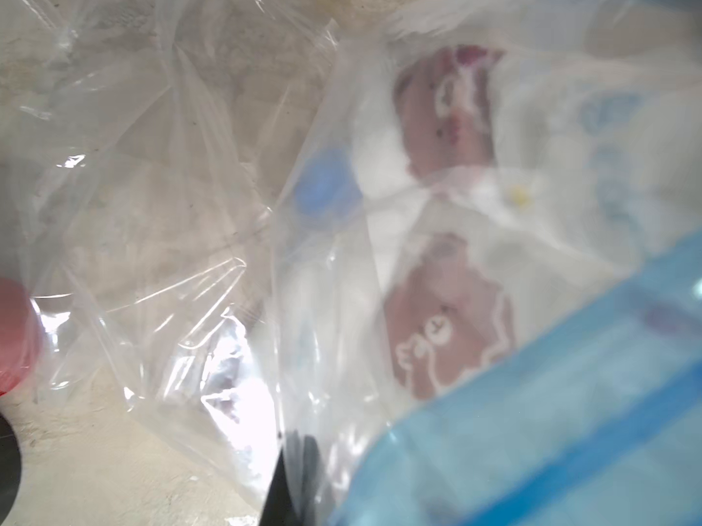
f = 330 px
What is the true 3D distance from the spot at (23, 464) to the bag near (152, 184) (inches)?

9.2in

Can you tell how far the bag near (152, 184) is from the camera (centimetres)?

26.4cm

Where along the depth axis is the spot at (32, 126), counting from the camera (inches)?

10.3in

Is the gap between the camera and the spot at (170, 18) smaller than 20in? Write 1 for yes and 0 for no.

1

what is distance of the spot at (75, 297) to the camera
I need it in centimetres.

24.3cm

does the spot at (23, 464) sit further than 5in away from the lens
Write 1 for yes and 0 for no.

1

